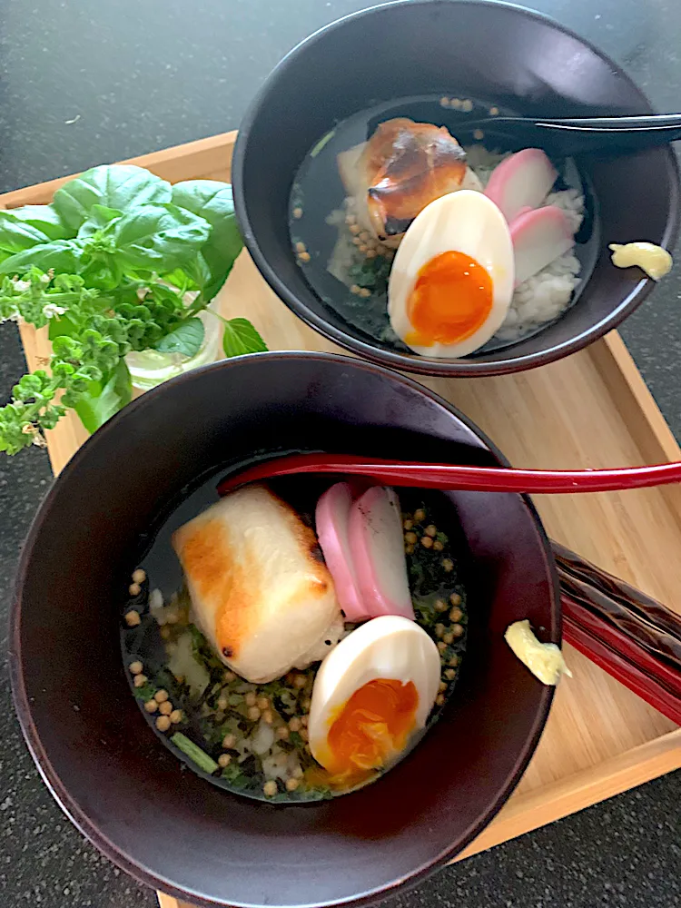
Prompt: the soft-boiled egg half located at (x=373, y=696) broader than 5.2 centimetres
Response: no

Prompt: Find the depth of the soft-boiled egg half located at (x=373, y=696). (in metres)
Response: 0.340 metres.

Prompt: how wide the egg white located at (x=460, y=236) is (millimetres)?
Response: The egg white located at (x=460, y=236): about 40 millimetres.

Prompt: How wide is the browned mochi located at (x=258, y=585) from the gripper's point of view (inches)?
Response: Maybe 1.6 inches.

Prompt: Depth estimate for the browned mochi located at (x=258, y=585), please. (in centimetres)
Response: Depth: 34.4 centimetres.

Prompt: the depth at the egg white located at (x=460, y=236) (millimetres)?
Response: 379 millimetres, roughly.

